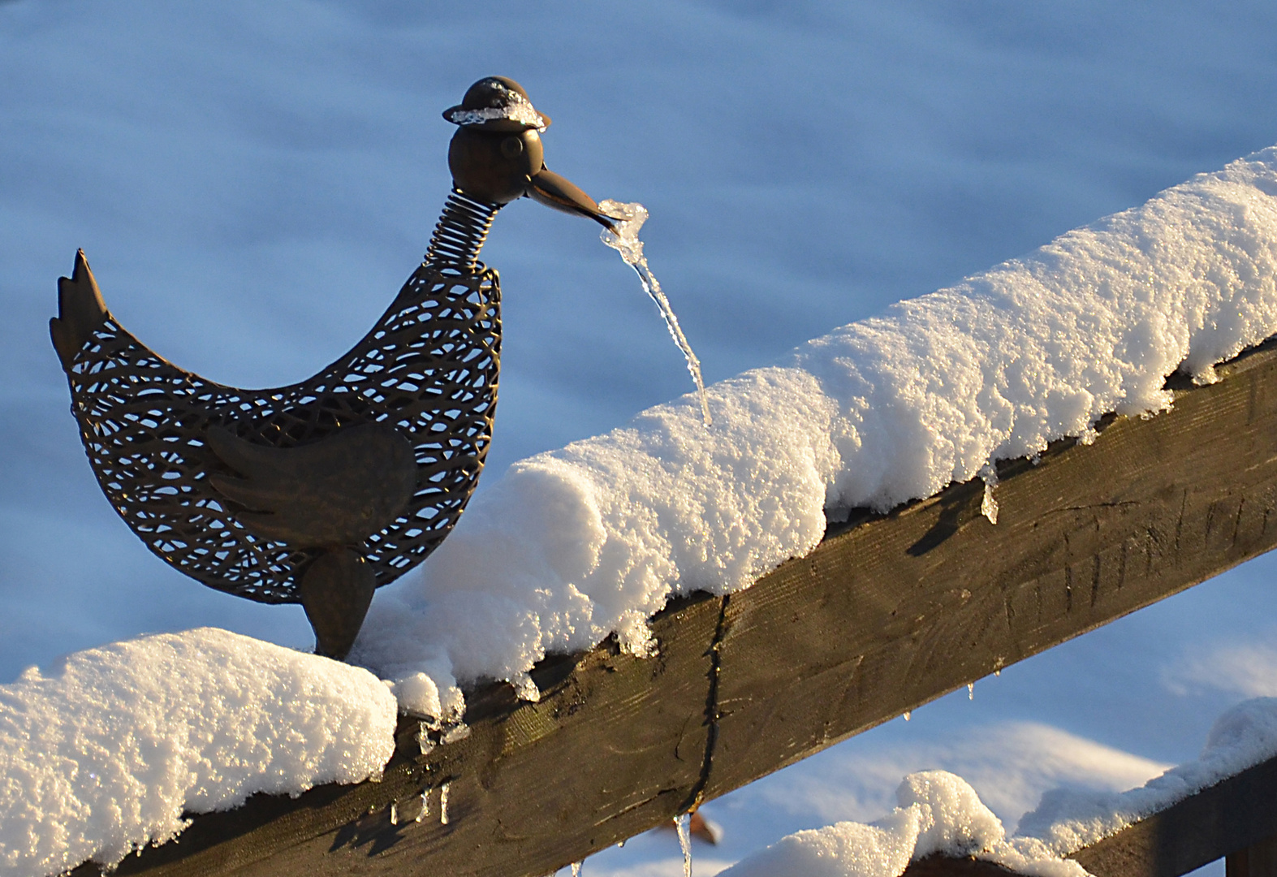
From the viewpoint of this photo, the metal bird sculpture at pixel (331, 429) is 117.1cm away.
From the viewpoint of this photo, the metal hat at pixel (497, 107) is 119.5cm away.
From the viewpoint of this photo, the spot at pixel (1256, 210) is 141.2cm away.
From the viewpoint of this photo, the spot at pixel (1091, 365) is 133.5cm away.
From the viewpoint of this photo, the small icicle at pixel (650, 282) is 131.5cm away.
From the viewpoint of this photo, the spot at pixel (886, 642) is 134.4cm away.
